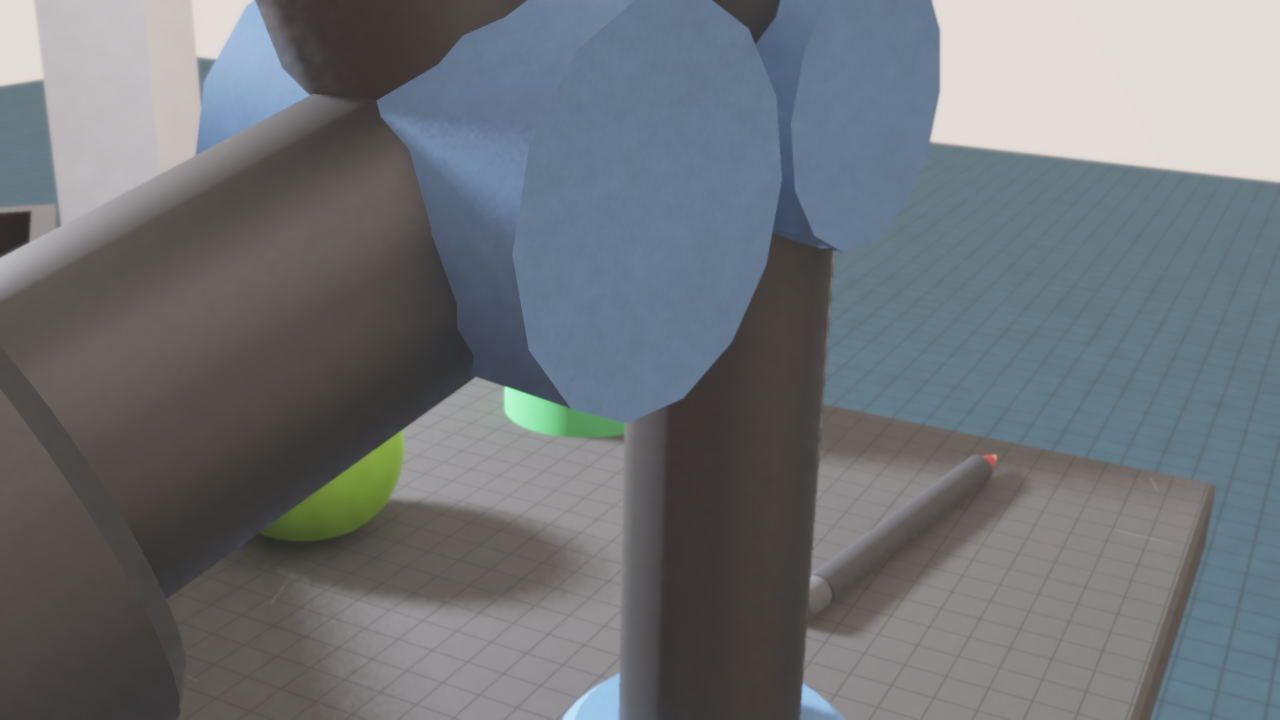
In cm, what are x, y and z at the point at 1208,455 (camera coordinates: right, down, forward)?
(96.8, 16.3, 239.5)

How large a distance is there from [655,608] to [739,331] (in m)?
0.064

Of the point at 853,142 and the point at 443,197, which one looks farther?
the point at 853,142

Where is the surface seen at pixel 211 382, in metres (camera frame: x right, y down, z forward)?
(-0.043, 0.002, 0.142)

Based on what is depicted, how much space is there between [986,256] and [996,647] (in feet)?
10.612

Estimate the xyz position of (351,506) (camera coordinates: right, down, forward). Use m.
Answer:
(-0.092, 0.047, 0.451)

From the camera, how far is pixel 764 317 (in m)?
0.262

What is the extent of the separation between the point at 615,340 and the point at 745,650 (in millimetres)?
134

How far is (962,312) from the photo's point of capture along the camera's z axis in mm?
3107

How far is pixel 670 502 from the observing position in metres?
0.278

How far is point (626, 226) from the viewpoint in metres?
0.166

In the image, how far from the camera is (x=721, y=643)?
285mm

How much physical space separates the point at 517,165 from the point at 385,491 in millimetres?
326

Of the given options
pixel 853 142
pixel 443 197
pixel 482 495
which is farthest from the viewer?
pixel 482 495

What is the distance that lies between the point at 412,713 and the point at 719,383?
165mm

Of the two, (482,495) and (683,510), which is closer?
(683,510)

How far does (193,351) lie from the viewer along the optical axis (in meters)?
0.142

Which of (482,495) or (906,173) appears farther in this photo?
(482,495)

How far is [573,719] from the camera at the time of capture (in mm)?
320

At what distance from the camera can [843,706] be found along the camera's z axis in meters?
0.388

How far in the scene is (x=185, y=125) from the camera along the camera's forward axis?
2889 millimetres

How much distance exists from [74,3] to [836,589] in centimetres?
278.3

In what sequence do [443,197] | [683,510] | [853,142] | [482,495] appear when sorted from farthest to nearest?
[482,495]
[683,510]
[853,142]
[443,197]
